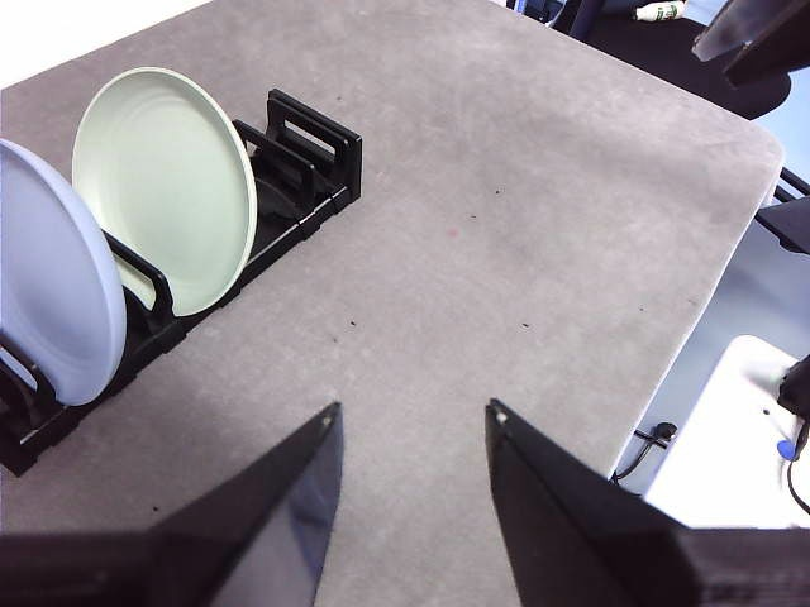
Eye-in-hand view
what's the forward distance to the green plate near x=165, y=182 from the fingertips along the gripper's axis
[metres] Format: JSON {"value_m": 0.379}
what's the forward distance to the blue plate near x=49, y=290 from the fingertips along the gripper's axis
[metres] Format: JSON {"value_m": 0.296}
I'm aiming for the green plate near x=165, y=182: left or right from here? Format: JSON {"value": "left"}
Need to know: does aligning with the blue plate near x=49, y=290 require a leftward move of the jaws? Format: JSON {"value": true}
